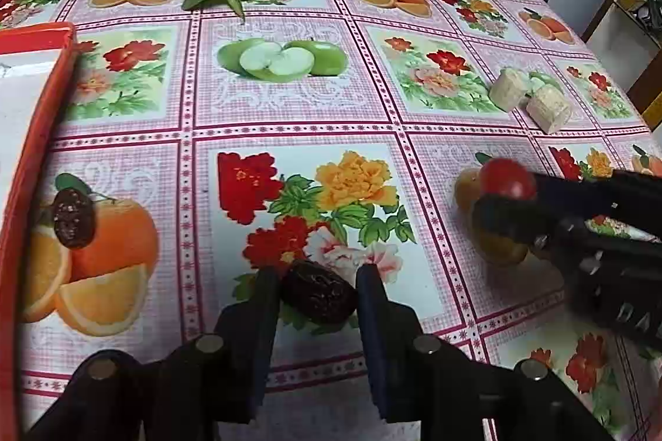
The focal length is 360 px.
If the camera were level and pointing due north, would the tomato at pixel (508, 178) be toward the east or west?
east
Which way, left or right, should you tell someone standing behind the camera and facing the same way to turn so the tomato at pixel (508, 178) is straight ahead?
right
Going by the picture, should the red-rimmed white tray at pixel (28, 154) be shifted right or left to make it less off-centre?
right
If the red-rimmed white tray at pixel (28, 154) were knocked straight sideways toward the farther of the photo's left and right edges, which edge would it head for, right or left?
right
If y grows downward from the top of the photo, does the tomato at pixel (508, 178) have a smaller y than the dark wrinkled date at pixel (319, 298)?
yes
